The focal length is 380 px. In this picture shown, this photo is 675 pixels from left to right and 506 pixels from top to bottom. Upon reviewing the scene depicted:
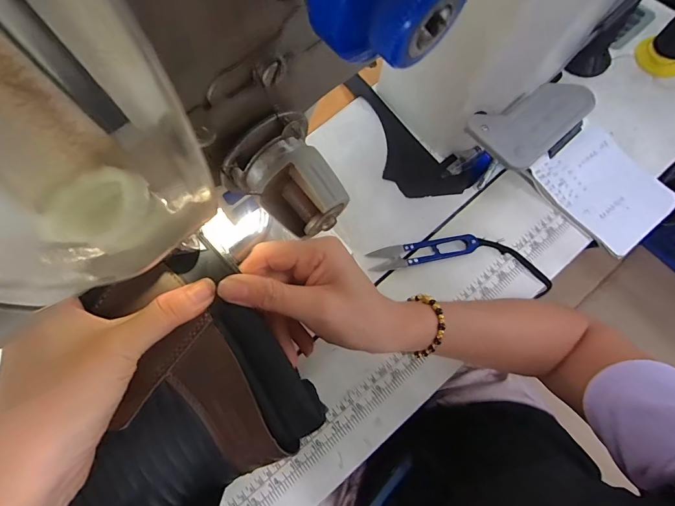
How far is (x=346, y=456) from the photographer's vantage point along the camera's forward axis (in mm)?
365

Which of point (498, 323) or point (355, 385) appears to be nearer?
point (498, 323)

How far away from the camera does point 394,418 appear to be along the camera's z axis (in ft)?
1.221

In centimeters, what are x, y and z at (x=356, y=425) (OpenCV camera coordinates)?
(1.9, 16.8, 37.4)

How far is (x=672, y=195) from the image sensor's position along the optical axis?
428 millimetres

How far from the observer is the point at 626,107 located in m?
0.493

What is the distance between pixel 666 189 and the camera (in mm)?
429

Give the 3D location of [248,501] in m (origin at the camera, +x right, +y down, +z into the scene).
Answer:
(-0.084, 0.234, 0.360)

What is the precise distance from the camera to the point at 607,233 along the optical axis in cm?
41.3

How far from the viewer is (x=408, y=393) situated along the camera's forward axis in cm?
38.0

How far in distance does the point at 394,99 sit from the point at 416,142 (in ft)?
0.183

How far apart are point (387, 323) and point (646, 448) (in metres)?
0.182

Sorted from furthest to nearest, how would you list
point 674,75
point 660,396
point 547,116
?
point 674,75 → point 547,116 → point 660,396

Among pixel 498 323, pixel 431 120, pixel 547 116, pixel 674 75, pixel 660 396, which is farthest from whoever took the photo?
pixel 674 75

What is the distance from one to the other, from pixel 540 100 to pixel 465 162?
0.096 metres

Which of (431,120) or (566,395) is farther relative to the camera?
(431,120)

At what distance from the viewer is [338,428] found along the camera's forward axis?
37.4 centimetres

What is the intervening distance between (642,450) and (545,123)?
27.1 cm

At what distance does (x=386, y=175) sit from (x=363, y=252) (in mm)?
96

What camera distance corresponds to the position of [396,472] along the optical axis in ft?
1.395

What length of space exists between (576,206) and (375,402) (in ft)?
1.019

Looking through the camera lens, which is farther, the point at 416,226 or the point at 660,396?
the point at 416,226

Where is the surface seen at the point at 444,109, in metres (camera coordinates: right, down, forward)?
(0.108, -0.147, 0.390)
